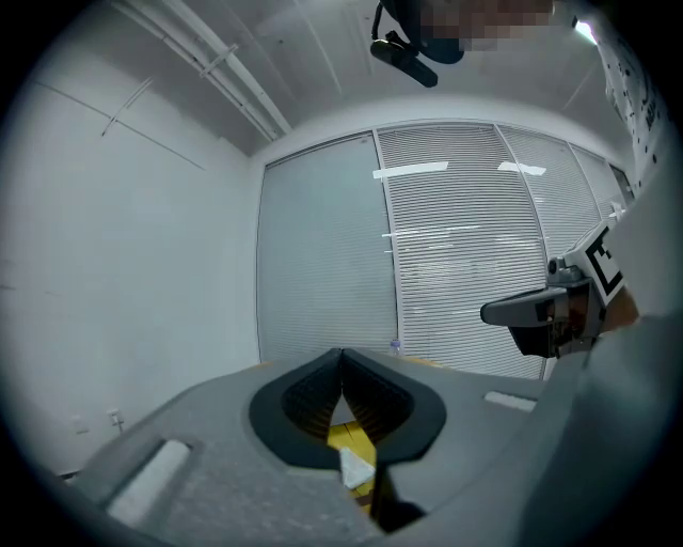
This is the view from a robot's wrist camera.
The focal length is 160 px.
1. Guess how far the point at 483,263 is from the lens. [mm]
800 millimetres
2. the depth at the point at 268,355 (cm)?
114.5 centimetres
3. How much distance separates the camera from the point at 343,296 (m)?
1.030 metres
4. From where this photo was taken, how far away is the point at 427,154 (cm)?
95.8 centimetres
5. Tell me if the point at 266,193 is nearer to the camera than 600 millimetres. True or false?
false
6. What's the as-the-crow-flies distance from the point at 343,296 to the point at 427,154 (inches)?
47.7 inches
